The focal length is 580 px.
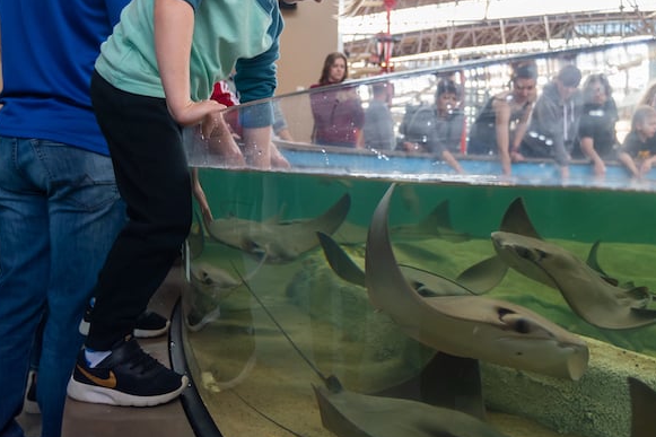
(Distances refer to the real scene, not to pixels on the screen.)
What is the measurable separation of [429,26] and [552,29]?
4823 mm

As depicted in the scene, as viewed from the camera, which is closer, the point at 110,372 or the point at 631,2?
the point at 110,372

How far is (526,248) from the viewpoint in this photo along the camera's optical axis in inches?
19.9

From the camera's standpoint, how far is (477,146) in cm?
64

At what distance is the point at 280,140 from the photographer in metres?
0.77

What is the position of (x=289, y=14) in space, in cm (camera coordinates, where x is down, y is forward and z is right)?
(-195, 540, -36)

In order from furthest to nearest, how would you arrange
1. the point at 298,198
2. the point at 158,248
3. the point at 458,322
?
the point at 158,248 > the point at 298,198 > the point at 458,322

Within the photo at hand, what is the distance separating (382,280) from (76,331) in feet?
2.01

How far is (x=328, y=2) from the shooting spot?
5.39 metres

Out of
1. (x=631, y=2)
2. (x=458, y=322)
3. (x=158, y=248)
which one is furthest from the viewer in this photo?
(x=631, y=2)

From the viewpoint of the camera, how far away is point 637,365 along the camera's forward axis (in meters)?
0.47

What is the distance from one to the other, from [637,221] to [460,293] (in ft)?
0.60

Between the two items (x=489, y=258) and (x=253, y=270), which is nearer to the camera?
(x=489, y=258)

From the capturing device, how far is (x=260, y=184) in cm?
71

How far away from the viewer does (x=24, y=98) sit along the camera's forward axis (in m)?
0.93

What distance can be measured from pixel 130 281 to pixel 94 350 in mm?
120

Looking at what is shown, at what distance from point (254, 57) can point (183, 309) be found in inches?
20.2

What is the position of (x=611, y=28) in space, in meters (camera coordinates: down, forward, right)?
(-6.27, 18.08, 9.39)

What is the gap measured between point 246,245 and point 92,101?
332 mm

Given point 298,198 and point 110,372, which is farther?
point 110,372

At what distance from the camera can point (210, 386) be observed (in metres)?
0.81

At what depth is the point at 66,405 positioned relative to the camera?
0.85 meters

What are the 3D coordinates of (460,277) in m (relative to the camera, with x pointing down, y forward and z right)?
(0.06, 0.55, 0.13)
